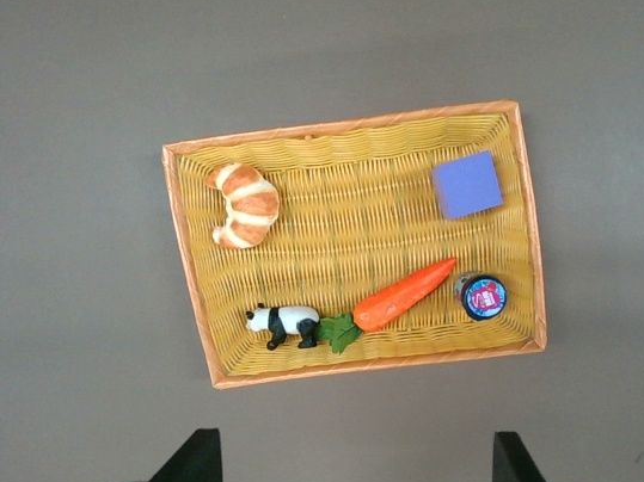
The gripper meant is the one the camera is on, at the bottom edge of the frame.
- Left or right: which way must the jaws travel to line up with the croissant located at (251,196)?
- Left.
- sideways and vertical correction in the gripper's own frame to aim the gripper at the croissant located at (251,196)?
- 0.143 m left / 0.130 m up.
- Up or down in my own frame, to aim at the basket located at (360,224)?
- Up.
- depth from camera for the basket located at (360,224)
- 0.575 m.
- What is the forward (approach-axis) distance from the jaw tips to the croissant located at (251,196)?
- 0.371 m.
